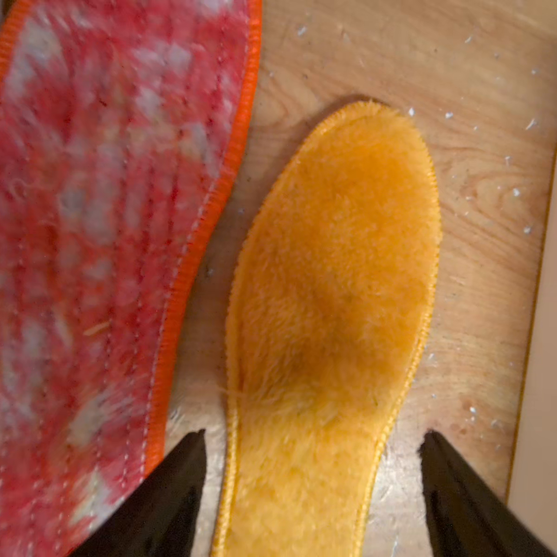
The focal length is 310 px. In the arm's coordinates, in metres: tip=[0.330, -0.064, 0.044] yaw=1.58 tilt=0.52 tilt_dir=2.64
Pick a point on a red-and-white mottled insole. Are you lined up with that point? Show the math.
Red-and-white mottled insole: pixel (120, 86)
Where the gripper would land: (292, 410)
Gap right in the picture: about -0.057 m
Gap up in the picture: about 0.107 m
Picture right, in the arm's axes = (cos(yaw), sin(yaw)) = (cos(1.58), sin(1.58)) = (-0.009, 1.000)
Picture up, in the arm's axes = (-sin(yaw), cos(yaw)) = (-1.000, -0.009)
Move = gap right * picture right + gap up * picture up = -0.057 * (-0.009, 1.000) + 0.107 * (-1.000, -0.009) = (-0.106, -0.058) m
Target = tip + move = (0.330, -0.064) + (-0.106, -0.058) = (0.224, -0.122) m
Length of the move = sqrt((-0.106)^2 + (-0.058)^2) = 0.121 m
Lined up (within 0.02 m)? 0.121 >= 0.02, so no
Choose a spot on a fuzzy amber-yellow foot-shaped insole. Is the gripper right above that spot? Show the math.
Fuzzy amber-yellow foot-shaped insole: pixel (337, 268)
Where the gripper would land: (292, 410)
Gap right in the picture: about 0.017 m
Gap up in the picture: about 0.050 m
Picture right, in the arm's axes = (cos(yaw), sin(yaw)) = (cos(1.58), sin(1.58)) = (-0.009, 1.000)
Picture up, in the arm's axes = (-sin(yaw), cos(yaw)) = (-1.000, -0.009)
Move = gap right * picture right + gap up * picture up = 0.017 * (-0.009, 1.000) + 0.050 * (-1.000, -0.009) = (-0.050, 0.017) m
Target = tip + move = (0.330, -0.064) + (-0.050, 0.017) = (0.280, -0.047) m
Length of the move = sqrt((-0.050)^2 + 0.017^2) = 0.053 m
Lined up (within 0.02 m)? 0.053 >= 0.02, so no
